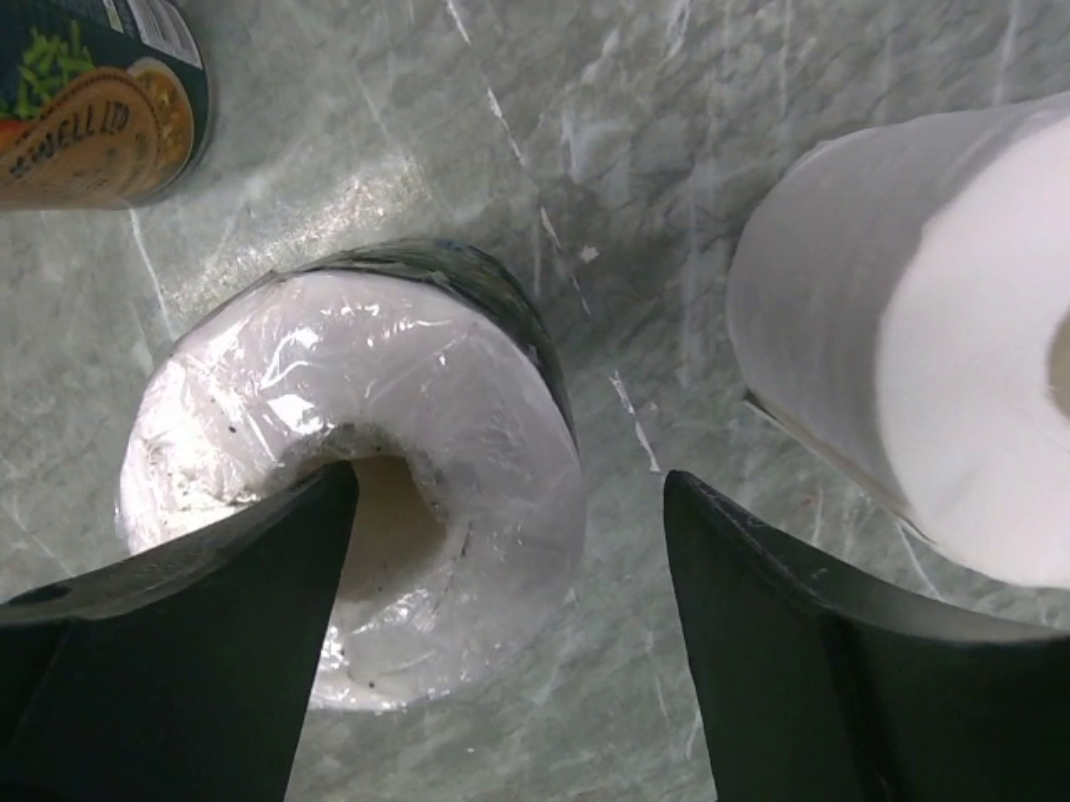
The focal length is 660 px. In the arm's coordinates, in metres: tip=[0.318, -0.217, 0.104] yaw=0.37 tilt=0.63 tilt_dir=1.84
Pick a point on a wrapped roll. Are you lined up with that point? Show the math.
Wrapped roll: pixel (485, 385)
Spot straight below the gripper: (506, 482)
Error right in the image ≈ -0.005 m
Error up in the image ≈ 0.027 m
Image right, in the arm's axes = (cos(yaw), sin(yaw)) = (cos(0.37), sin(0.37)) = (0.932, 0.362)
Image up, in the arm's axes = (-sin(yaw), cos(yaw)) = (-0.362, 0.932)
Move = error right × image right + error up × image up = -0.005 × (0.932, 0.362) + 0.027 × (-0.362, 0.932) = (-0.014, 0.023) m
New position = tip + move = (0.318, -0.217) + (-0.014, 0.023) = (0.304, -0.194) m
Length of the move = √((-0.014)² + 0.023²) = 0.027 m
Lined up (within 0.02 m)? 0.027 ≥ 0.02, so no
